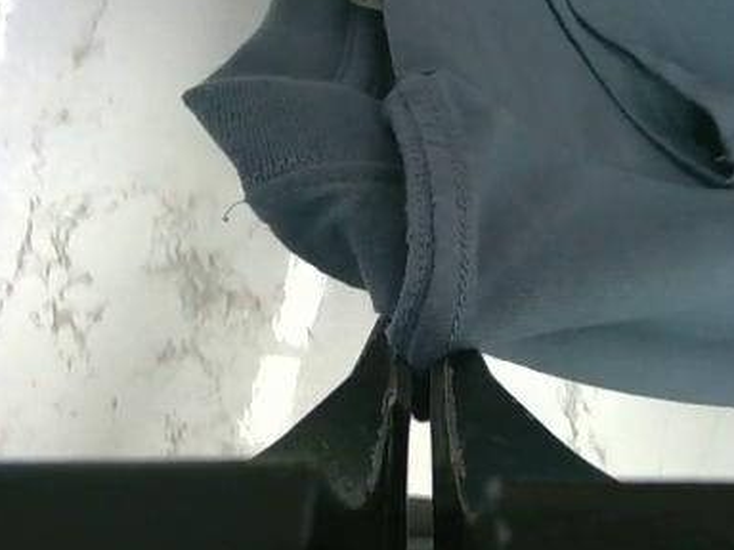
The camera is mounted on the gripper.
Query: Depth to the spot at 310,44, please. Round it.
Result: 0.20 m
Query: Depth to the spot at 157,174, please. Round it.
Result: 0.24 m
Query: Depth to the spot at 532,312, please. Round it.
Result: 0.15 m
